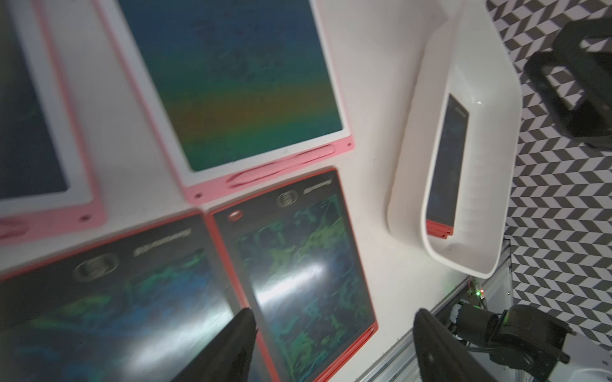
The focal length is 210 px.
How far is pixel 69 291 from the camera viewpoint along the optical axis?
0.141 m

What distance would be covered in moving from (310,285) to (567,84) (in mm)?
642

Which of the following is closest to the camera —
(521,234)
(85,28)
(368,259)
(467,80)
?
(85,28)

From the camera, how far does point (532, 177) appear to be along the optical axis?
1.759 feet

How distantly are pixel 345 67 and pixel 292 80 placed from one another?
0.081m

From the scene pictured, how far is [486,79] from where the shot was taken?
0.389 metres

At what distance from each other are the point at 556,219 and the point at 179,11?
2.590ft

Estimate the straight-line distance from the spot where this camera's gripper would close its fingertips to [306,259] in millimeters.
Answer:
145

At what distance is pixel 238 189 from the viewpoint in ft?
0.652

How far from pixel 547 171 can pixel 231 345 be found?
2.407 ft

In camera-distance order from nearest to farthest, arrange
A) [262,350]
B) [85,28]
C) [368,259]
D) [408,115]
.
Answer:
[85,28], [262,350], [368,259], [408,115]

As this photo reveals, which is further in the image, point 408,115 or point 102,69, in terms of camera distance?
point 408,115

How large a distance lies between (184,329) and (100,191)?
117 mm

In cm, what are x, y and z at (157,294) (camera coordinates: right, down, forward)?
(-12.7, 6.8, 16.7)

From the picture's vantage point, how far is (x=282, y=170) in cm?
22.2

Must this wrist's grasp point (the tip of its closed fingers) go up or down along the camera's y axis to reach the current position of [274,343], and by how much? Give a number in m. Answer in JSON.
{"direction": "down", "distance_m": 0.085}

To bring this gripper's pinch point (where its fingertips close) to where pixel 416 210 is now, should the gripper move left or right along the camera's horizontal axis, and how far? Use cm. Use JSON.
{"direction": "right", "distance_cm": 11.3}

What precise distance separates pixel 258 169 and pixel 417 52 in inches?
12.76

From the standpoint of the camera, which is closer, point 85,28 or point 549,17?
point 85,28

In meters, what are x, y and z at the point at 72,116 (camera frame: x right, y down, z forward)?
(-0.163, -0.053, 0.140)

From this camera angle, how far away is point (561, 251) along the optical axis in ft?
1.716

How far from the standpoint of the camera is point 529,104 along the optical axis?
507 mm

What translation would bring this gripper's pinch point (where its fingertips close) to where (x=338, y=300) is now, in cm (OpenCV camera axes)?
(2.2, 6.3, 16.9)

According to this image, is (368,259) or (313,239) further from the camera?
(368,259)

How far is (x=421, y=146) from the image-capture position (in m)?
0.278

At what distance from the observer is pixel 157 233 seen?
0.166m

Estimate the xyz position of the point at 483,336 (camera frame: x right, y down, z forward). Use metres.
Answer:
(0.269, 0.209, 0.353)
